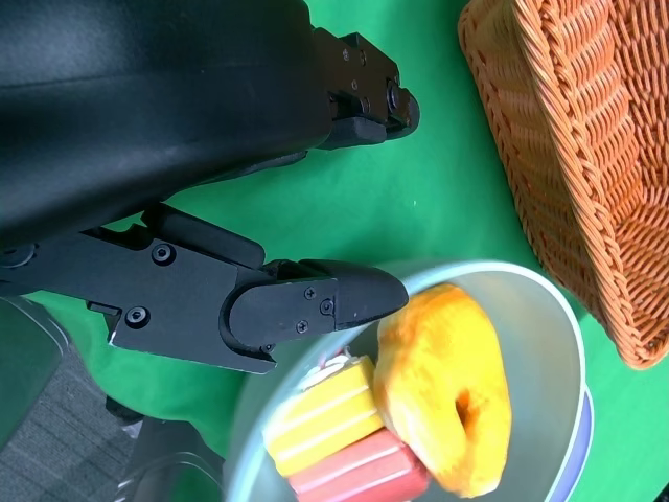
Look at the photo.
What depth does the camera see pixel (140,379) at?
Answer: 21.9 cm
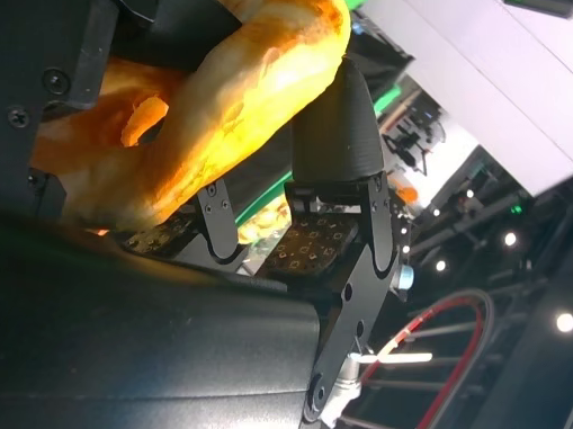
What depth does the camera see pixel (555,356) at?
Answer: 343.4 cm
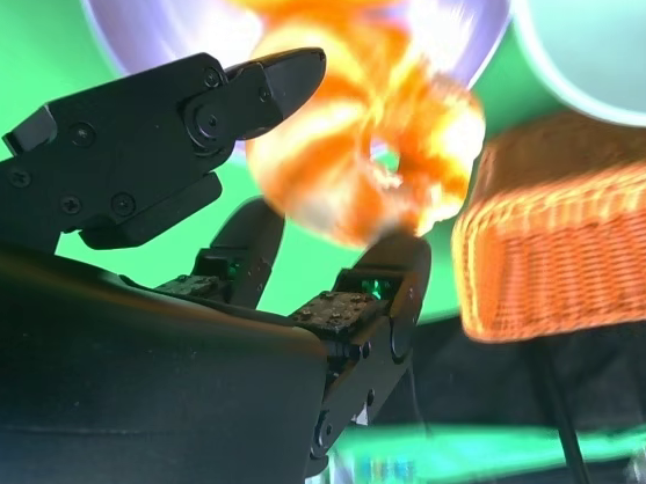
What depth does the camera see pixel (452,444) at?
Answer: 82.0 cm
